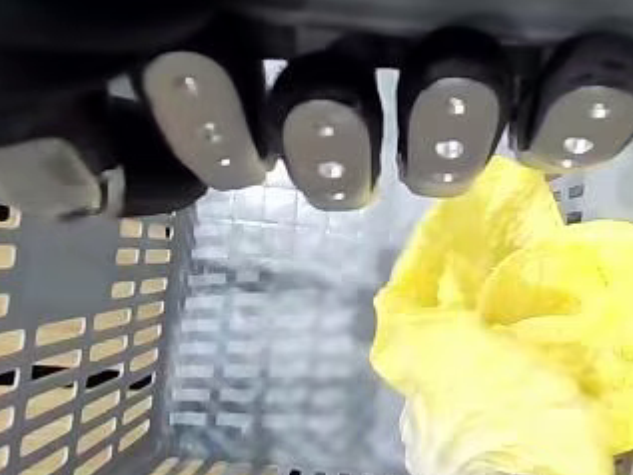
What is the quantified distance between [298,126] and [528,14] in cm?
3.3

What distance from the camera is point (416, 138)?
84mm

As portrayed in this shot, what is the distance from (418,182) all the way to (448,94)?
23mm

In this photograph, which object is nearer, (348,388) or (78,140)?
(78,140)

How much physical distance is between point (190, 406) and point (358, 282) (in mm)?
118

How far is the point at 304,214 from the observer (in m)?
0.352

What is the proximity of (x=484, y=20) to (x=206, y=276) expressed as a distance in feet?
0.988

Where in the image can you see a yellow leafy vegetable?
(528,346)

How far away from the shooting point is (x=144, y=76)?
7.6 cm

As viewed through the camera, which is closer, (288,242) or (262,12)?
(262,12)

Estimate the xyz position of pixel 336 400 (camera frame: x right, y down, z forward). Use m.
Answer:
(0.012, 0.092, 0.343)

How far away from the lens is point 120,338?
29.5 cm

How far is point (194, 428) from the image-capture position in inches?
13.54

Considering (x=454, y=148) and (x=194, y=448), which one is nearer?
(x=454, y=148)

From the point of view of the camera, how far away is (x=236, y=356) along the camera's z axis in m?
0.350

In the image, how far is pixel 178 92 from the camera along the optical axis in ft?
0.257

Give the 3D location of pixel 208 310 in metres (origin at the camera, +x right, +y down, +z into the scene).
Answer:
(-0.062, 0.042, 0.353)

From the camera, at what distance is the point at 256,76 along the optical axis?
0.267 ft
